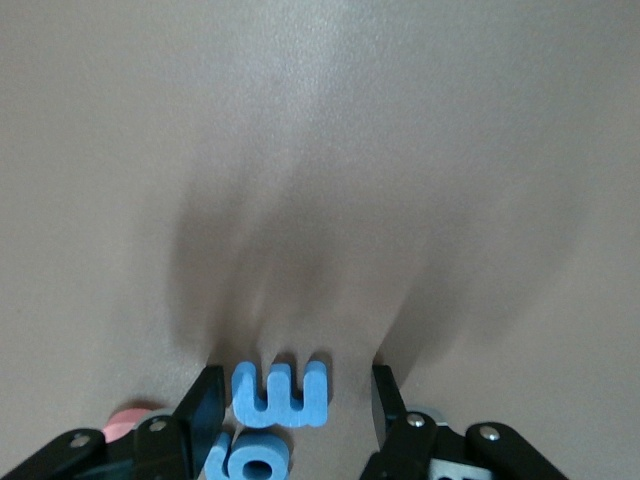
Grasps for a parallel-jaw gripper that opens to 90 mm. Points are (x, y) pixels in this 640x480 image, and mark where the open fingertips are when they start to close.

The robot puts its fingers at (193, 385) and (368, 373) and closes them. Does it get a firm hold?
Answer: Yes

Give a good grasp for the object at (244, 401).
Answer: [[177, 395], [386, 386]]

